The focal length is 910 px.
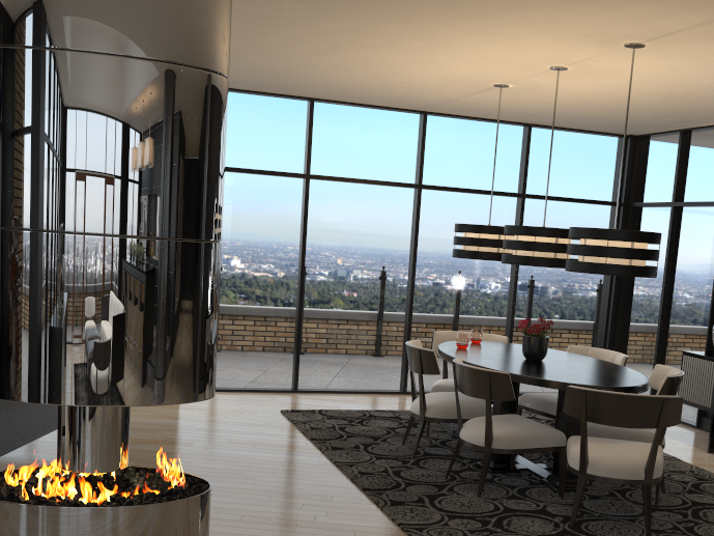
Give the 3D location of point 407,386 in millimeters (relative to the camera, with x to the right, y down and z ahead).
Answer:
(506, 1176, 9043)

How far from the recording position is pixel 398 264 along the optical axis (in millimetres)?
8944

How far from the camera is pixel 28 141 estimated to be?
3.15 meters

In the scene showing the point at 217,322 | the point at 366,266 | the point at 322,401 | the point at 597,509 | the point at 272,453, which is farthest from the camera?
the point at 366,266

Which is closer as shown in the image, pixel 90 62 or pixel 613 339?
pixel 90 62

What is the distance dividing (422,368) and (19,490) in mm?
3374

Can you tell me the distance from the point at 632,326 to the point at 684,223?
124cm

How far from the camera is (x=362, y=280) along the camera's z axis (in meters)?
8.85

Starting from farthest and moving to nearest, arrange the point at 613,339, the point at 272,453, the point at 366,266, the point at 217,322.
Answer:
1. the point at 613,339
2. the point at 366,266
3. the point at 272,453
4. the point at 217,322

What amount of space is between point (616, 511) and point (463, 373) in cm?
123

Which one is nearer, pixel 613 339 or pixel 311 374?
pixel 311 374

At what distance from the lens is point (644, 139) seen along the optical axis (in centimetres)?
939

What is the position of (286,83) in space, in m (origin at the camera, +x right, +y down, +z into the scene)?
(-0.58, -1.52, 7.86)

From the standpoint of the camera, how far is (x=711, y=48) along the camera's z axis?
5.32 metres

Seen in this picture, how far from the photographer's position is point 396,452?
6.45 m

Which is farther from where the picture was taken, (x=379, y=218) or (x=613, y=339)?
(x=613, y=339)

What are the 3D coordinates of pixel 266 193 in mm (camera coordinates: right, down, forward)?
(-823, -674, 8567)

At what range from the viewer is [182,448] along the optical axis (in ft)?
20.6

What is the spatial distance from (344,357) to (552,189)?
2.72m

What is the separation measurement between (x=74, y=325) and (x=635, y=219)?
7.36m

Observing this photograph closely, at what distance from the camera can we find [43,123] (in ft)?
10.3

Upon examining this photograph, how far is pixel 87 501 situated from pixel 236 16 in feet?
10.4

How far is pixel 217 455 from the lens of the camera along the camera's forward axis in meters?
6.12
